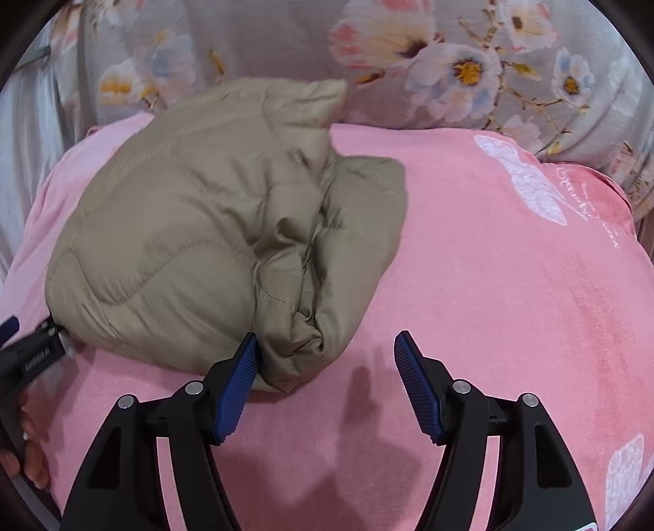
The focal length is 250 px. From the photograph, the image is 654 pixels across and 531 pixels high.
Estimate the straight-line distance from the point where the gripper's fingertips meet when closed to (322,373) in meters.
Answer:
0.03

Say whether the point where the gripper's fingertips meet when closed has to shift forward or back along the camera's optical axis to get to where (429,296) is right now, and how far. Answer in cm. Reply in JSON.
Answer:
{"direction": "forward", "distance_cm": 5.1}

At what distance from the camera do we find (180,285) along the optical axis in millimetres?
96

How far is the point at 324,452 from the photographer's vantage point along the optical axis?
11.1cm

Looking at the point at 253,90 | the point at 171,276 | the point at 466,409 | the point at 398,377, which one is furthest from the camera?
the point at 253,90

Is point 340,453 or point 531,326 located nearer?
point 340,453

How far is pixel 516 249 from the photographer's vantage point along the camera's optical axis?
0.22 meters

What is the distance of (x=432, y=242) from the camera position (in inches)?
8.62

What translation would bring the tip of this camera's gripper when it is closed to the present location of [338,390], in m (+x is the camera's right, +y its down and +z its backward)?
(0.005, 0.032, -0.008)

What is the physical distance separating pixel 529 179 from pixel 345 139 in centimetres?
35.1

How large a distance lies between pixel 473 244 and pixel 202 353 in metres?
0.24

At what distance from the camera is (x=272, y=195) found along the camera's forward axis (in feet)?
0.40

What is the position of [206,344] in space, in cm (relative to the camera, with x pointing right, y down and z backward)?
(-5.2, 3.0, -9.6)

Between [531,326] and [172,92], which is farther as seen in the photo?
[172,92]

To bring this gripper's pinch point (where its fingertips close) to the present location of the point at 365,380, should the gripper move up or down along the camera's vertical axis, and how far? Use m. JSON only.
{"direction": "down", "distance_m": 0.027}

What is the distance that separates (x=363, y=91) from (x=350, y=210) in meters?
0.37

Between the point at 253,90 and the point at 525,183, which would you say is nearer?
the point at 253,90

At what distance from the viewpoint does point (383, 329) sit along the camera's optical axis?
0.537 feet

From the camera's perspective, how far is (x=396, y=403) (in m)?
0.13

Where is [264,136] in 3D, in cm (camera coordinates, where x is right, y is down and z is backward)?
(-4.2, -9.1, -14.6)

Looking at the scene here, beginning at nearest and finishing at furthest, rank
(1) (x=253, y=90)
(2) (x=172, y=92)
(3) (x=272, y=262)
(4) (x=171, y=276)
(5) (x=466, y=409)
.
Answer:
(5) (x=466, y=409) → (4) (x=171, y=276) → (3) (x=272, y=262) → (1) (x=253, y=90) → (2) (x=172, y=92)

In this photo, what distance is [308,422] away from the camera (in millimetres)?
123

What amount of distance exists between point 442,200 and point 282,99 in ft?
0.67

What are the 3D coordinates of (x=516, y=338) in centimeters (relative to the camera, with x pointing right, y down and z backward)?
(14.6, 5.0, -15.2)

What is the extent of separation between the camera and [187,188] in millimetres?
111

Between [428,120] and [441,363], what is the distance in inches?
20.89

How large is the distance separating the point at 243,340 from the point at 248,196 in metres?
0.07
